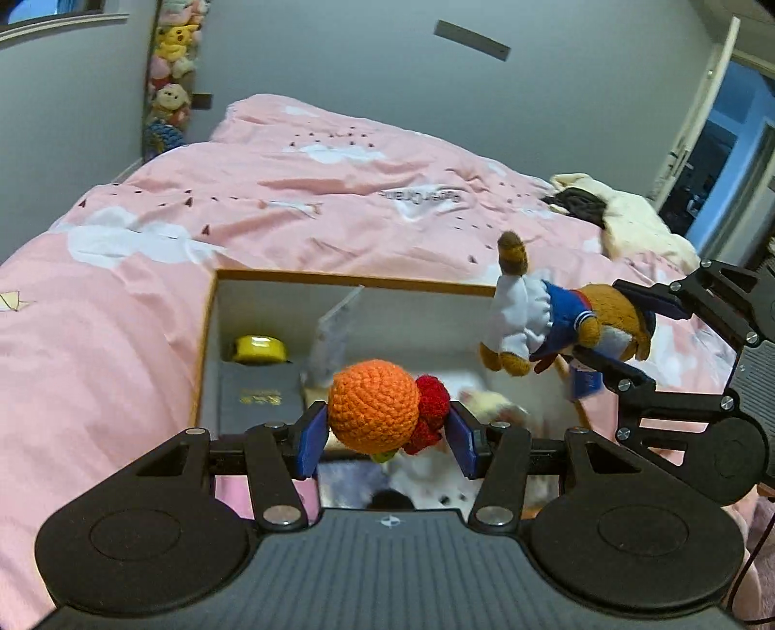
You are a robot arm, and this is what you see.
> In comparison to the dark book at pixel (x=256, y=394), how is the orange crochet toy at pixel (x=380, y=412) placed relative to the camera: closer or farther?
closer
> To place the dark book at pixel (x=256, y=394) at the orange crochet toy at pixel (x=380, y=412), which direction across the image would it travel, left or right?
right
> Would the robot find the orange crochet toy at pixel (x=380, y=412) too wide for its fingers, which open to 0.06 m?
No
